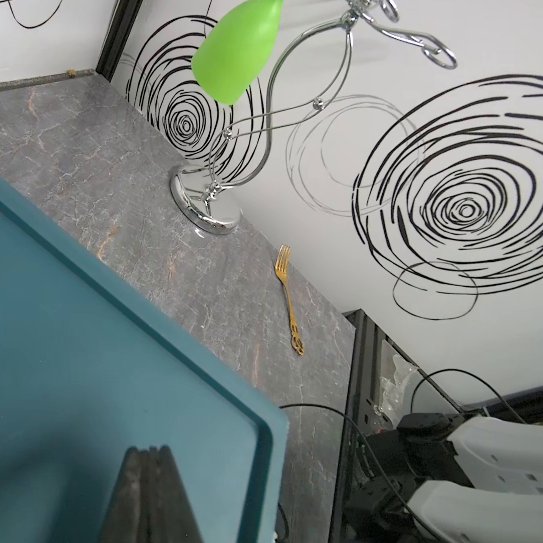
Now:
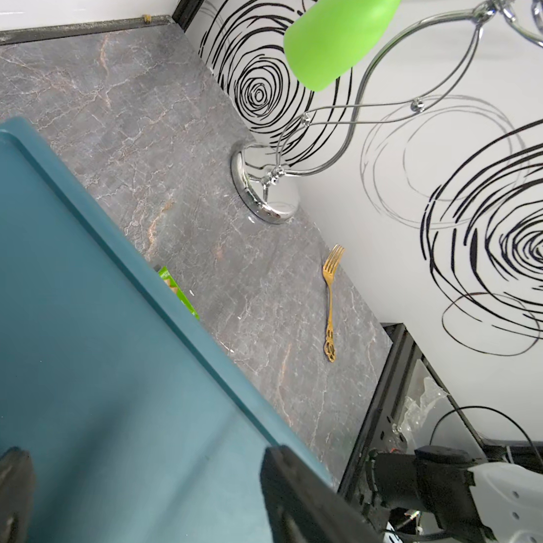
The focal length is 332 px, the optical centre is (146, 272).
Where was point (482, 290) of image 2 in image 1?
[419, 261]
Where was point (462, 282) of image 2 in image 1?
[401, 257]
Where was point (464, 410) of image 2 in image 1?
[433, 377]
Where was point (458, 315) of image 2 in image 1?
[406, 288]
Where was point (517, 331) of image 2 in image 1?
[458, 292]
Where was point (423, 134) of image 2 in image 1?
[332, 133]
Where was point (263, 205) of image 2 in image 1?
[208, 219]
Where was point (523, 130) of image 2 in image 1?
[411, 114]
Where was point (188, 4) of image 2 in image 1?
[108, 57]
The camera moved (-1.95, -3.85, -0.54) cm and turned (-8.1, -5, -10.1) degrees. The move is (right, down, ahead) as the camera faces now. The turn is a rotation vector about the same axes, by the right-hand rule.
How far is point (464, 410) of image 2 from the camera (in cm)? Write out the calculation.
In image 1: (433, 377)
Lens distortion: small, but non-square pixels can throw off triangulation
Depth ≈ 66.7 cm
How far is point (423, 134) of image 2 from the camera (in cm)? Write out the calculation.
In image 1: (332, 133)
Lens distortion: small, but non-square pixels can throw off triangulation
Depth ≈ 52.6 cm
